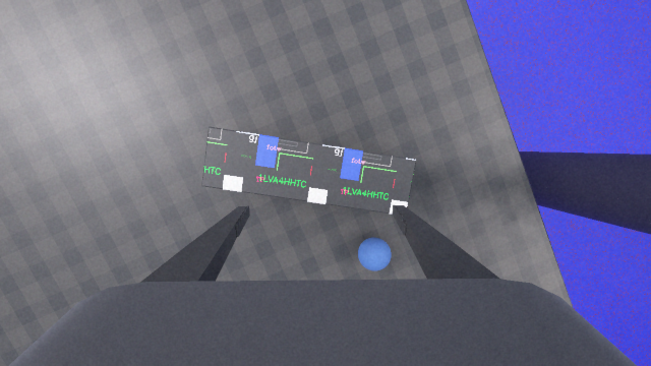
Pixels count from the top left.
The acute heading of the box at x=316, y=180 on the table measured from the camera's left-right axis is 9 degrees.
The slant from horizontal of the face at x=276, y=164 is 0 degrees.
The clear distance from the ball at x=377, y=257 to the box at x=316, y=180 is 3 cm.
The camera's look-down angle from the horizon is 83 degrees.
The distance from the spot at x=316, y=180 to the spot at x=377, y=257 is 9 cm.
